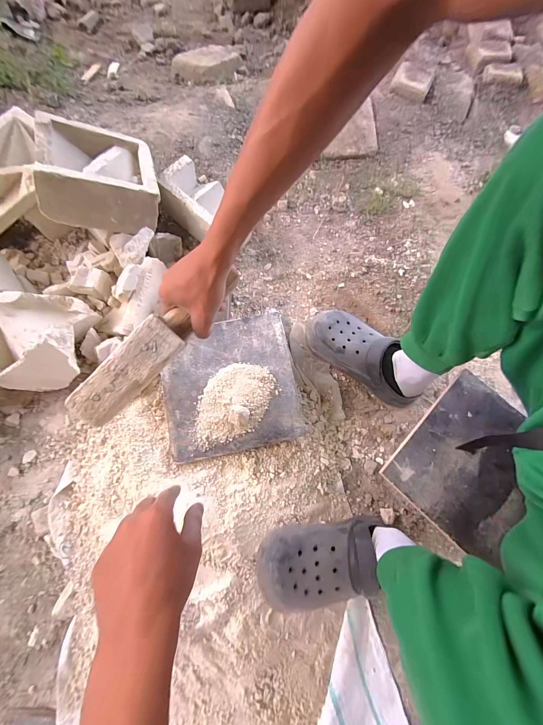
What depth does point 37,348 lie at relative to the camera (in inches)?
19.39

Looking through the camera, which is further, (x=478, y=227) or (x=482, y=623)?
(x=478, y=227)

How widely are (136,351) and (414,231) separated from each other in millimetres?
714

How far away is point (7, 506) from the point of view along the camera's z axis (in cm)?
50.5

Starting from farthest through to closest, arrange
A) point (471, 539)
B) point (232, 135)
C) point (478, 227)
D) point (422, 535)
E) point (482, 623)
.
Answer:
point (232, 135)
point (422, 535)
point (471, 539)
point (478, 227)
point (482, 623)

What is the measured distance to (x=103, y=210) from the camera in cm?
54.3

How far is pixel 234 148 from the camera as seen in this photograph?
0.758 meters

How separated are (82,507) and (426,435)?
597mm

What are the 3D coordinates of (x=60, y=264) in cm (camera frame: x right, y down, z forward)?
(-48.9, -22.7, 65.7)

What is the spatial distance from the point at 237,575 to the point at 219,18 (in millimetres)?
1888

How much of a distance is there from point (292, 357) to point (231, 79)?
1084 millimetres

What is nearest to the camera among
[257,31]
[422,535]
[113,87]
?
[422,535]

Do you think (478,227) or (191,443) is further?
(191,443)

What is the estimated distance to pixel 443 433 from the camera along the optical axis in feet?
1.576

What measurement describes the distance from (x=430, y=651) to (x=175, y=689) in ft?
1.455

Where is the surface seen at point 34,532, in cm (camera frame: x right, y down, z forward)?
(-40.3, 28.8, 48.1)

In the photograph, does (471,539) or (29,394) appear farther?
(29,394)

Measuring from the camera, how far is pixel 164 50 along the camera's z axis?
108.8 centimetres

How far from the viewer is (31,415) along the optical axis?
21.55 inches

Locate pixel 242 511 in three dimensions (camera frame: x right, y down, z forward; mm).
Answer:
(-50, 254, 482)

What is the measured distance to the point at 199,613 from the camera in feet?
1.409

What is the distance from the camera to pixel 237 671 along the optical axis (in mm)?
435

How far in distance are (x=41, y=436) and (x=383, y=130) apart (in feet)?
3.466
